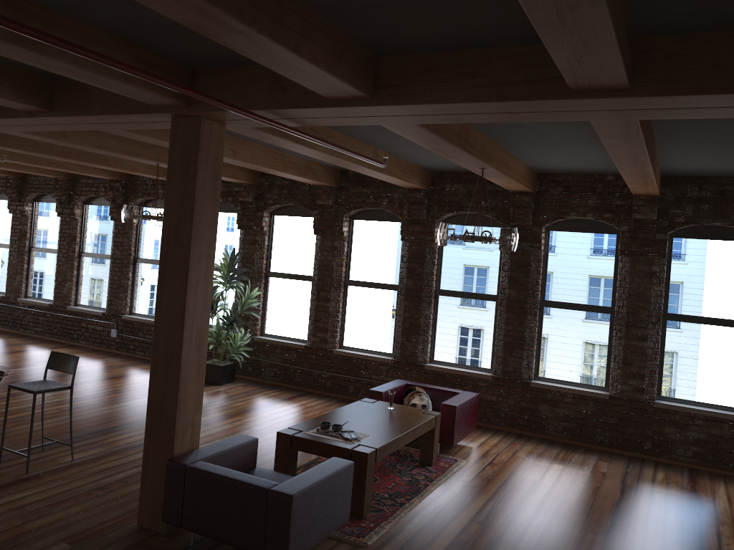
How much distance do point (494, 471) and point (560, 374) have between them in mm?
2080

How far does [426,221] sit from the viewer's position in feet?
29.2

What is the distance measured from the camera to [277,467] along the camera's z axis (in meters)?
5.55

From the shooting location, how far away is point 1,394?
8.10 meters

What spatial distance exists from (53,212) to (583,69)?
1218 centimetres

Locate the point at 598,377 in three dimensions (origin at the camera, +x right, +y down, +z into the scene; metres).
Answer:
(2.93, 1.66, 8.02)

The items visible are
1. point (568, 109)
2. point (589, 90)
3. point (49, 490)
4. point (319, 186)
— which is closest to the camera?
point (589, 90)

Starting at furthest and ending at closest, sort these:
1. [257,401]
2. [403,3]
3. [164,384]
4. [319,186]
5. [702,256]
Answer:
[319,186] → [257,401] → [702,256] → [164,384] → [403,3]

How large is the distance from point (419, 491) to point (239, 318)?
17.3ft

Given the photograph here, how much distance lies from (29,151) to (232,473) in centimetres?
586

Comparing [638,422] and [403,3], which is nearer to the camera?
[403,3]

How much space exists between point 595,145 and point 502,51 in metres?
2.96

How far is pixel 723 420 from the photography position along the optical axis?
724 cm

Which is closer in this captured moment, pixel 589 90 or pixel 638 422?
pixel 589 90

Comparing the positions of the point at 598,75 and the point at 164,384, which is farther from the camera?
the point at 164,384

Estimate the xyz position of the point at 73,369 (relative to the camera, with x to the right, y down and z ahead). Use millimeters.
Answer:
(-2757, 1161, 5964)

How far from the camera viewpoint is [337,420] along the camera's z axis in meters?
6.11

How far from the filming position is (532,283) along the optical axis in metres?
8.29

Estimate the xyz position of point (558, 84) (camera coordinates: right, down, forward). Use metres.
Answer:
(1.03, -0.86, 3.41)

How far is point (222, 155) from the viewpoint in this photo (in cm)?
491

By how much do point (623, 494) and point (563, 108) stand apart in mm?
4449

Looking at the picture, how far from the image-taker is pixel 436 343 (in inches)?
354

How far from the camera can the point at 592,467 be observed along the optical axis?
707 centimetres
